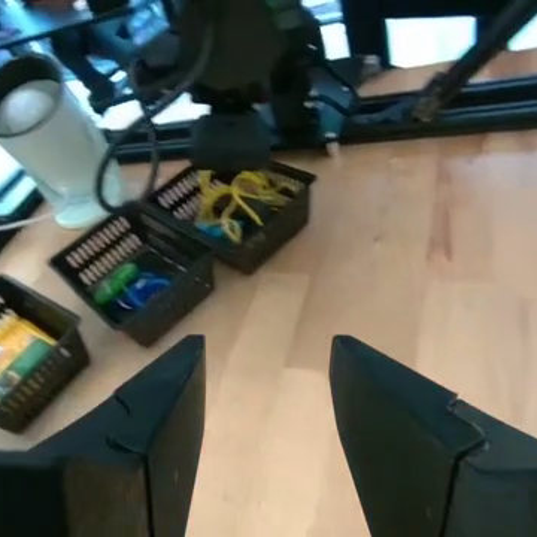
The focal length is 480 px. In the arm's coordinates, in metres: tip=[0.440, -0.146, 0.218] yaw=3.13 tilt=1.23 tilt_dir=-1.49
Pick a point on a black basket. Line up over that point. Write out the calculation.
Black basket: at (17, 409)
Spot straight below the gripper: below the image
Error right in the image ≈ -0.242 m
Error up in the image ≈ 0.158 m
Image right, in the arm's axes = (cos(yaw), sin(yaw)) = (cos(3.13), sin(3.13)) = (-1.000, 0.012)
Image up, in the arm's axes = (-sin(yaw), cos(yaw)) = (-0.012, -1.000)
Move = error right × image right + error up × image up = -0.242 × (-1.000, 0.012) + 0.158 × (-0.012, -1.000) = (0.240, -0.161) m
Goal = tip + move = (0.440, -0.146) + (0.240, -0.161) = (0.680, -0.307) m
Length of the move = √(0.240² + (-0.161)²) = 0.289 m
Already lined up (within 0.02 m)? 0.289 ≥ 0.02, so no
